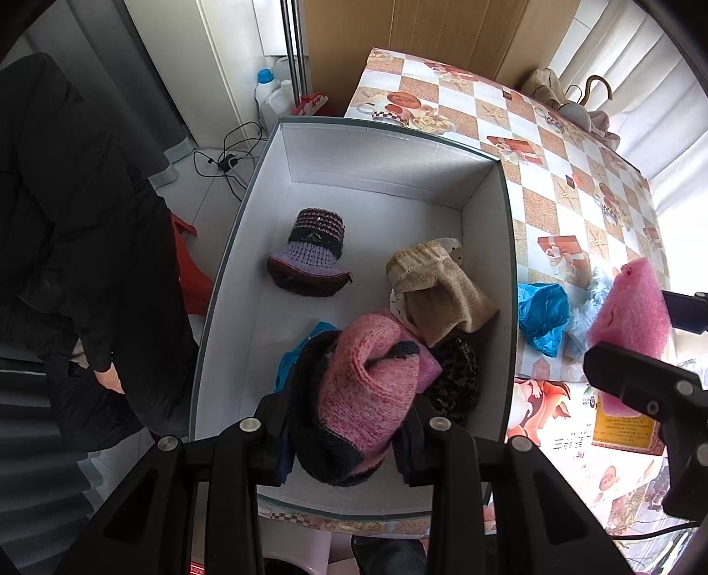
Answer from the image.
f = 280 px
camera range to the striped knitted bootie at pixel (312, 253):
226 mm
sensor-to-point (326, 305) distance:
260 mm
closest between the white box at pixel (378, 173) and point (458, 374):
point (458, 374)
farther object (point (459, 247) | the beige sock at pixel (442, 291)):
point (459, 247)
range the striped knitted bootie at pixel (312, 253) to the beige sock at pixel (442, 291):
107 mm
